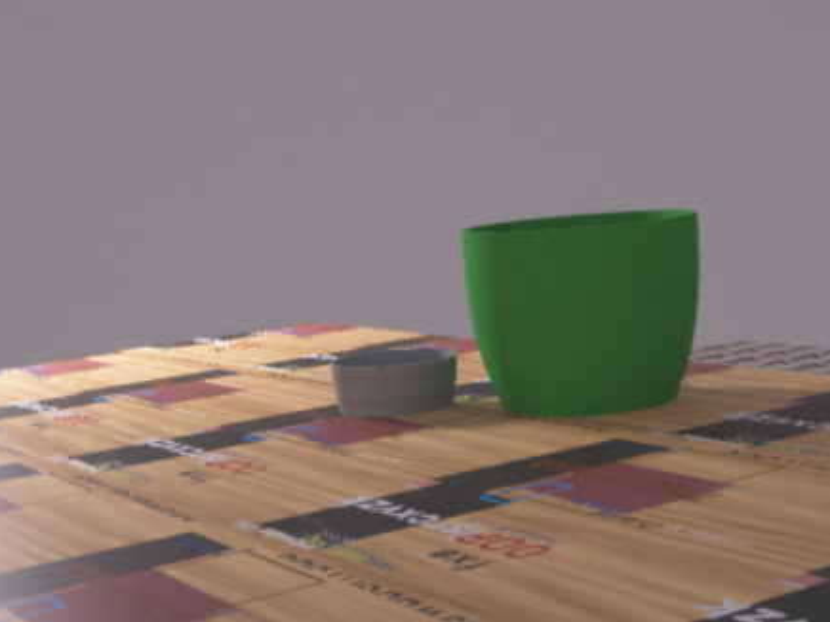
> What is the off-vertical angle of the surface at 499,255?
Roughly 1°.
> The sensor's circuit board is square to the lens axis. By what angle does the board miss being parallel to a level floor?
Roughly 84°.
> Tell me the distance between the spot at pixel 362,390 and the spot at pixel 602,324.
Roughly 12 centimeters.
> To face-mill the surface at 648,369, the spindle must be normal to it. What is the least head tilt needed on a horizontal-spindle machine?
Roughly 17°.
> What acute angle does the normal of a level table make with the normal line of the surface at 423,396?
Roughly 80°.
